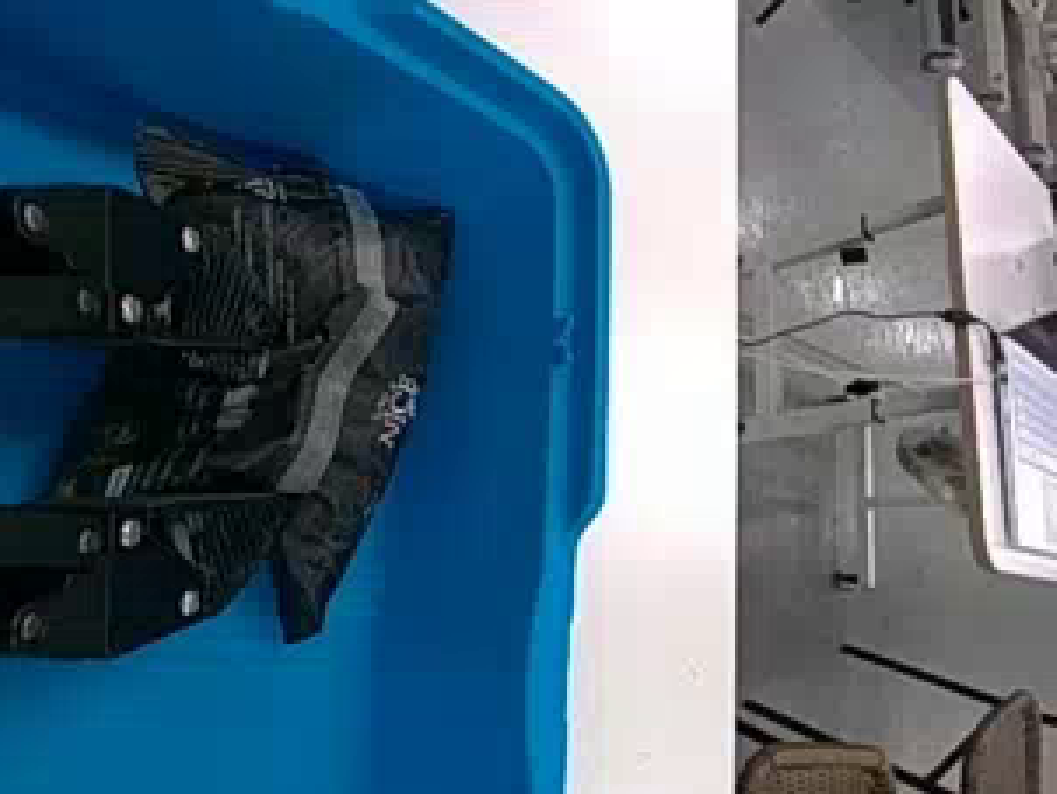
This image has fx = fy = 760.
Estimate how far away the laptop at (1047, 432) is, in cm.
94.2
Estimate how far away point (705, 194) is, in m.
0.405
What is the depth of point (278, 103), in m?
0.197
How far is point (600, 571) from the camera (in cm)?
31.9
